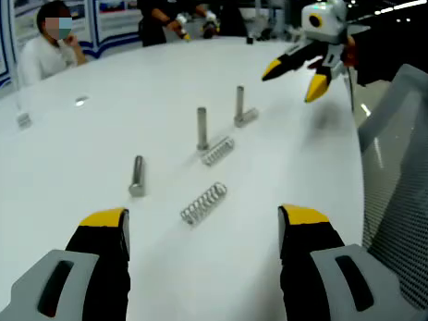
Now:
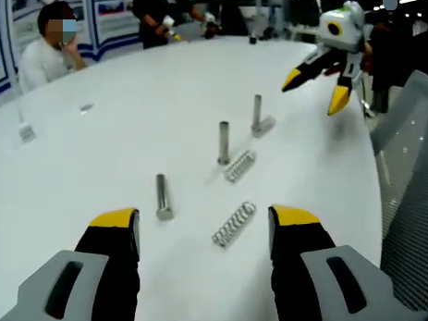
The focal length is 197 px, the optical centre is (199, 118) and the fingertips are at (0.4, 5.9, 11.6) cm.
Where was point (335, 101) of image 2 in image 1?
[312, 89]
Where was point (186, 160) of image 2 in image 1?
[166, 145]
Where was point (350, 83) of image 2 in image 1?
[329, 73]
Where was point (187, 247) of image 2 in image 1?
[158, 224]
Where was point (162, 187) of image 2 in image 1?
[139, 167]
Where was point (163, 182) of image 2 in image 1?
[140, 163]
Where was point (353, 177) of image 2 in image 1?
[334, 165]
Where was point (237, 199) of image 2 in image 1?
[210, 180]
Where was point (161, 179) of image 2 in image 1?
[139, 160]
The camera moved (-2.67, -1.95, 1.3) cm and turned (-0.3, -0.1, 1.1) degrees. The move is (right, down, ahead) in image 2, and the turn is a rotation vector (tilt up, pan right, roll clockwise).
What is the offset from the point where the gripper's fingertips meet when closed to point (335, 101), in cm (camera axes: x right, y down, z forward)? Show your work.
Same point in image 1: (312, 89)
Lens distortion: too large to triangulate
Depth ≈ 22.2 cm
Right of the camera ≈ 18.5 cm
Down from the camera ≈ -2.3 cm
From the fingertips = (right, down, depth) - fingertips = (18.5, -2.3, 22.2) - (0.4, 5.9, 11.6) = (18.1, -8.2, 10.6) cm
Would closing now pinch that exact spot? no
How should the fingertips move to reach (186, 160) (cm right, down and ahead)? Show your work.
Same point in image 1: (166, 145)
Lens distortion: small
With the camera's turn undone = (166, 145) rotated by (0.3, 0.1, -1.1) degrees = (167, 145)
Parallax in x = 167 - 186 = -19 px
Pixels from centre = 167 - 199 = -32 px
Depth = (focal length × move right - pixels from centre × move ahead) / parallax = (197 × (-2.67) - (-32) × 1.3) / (-19) = (-525.99 - (-41.6)) / (-19) = -484.39 / (-19) = 25.5 cm
Right of the camera ≈ -1.8 cm
Down from the camera ≈ 5.6 cm
From the fingertips = (right, down, depth) - fingertips = (-1.8, 5.6, 25.5) - (0.4, 5.9, 11.6) = (-2.2, -0.3, 13.9) cm
Would closing now pinch that exact spot? no
